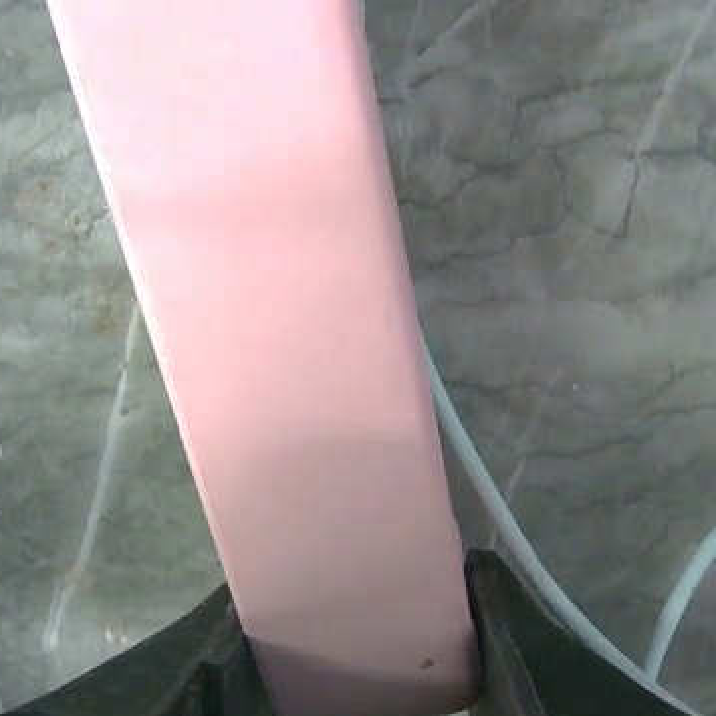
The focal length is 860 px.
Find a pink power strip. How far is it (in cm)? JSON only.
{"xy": [221, 68], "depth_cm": 8.6}
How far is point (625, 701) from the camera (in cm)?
8.1
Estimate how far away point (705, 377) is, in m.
0.140
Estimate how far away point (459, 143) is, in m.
0.139
